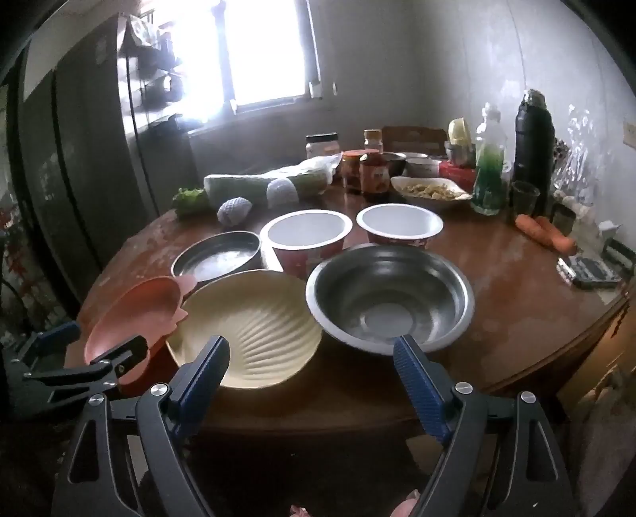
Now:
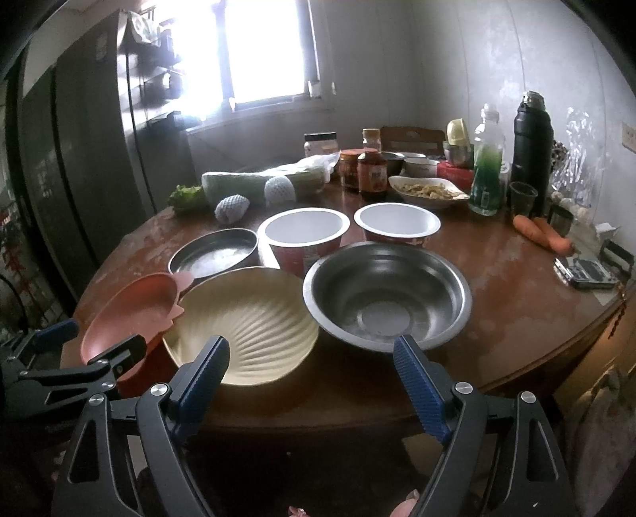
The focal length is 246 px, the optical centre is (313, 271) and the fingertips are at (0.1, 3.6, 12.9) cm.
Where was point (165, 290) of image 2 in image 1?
[168, 294]
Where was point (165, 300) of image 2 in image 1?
[169, 304]
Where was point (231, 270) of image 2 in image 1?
[234, 273]
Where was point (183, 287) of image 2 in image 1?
[186, 290]
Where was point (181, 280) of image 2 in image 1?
[184, 283]
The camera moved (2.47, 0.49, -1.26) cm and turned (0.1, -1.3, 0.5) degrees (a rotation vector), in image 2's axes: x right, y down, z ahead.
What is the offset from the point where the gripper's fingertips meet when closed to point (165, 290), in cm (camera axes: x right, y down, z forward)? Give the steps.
Same point in image 1: (168, 294)
Lens distortion: too large to triangulate
Depth by eye ≈ 26.2 cm
Right of the camera ≈ -18.3 cm
Down from the camera ≈ 2.3 cm
From the fingertips = (right, down, depth) − fingertips = (-18.3, 2.3, 26.2) − (0.1, 3.6, 12.9) = (-18.4, -1.3, 13.3) cm
Would the fingertips close on that exact spot? no
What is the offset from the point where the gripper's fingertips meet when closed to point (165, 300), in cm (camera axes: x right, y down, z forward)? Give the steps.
Same point in image 1: (169, 304)
Lens distortion: too large to triangulate
Depth by eye ≈ 25.7 cm
Right of the camera ≈ -17.9 cm
Down from the camera ≈ 3.5 cm
From the fingertips = (right, down, depth) − fingertips = (-17.9, 3.5, 25.7) − (0.1, 3.6, 12.9) = (-18.0, -0.1, 12.8) cm
Would the fingertips close on that exact spot? no
